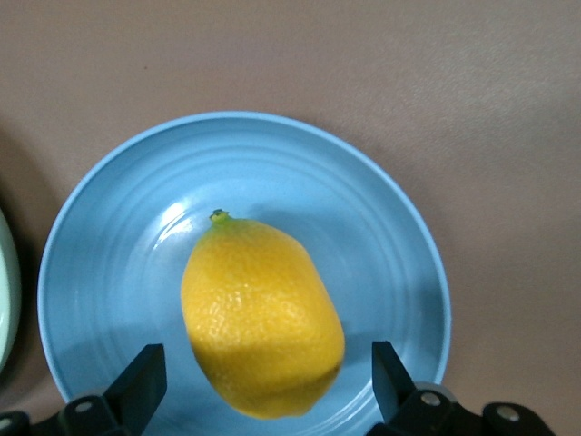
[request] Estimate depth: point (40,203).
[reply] Approximately 0.190 m.
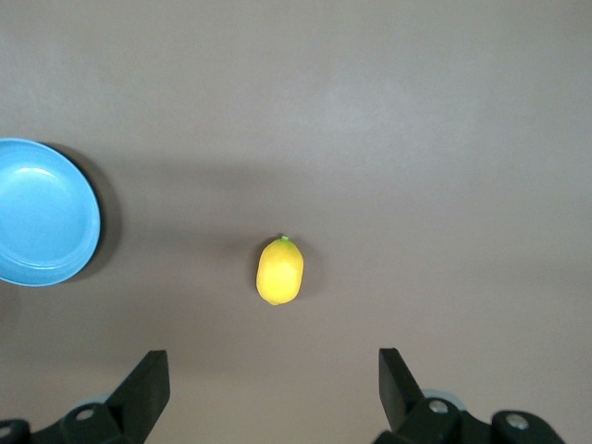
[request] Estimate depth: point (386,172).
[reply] Approximately 0.478 m.
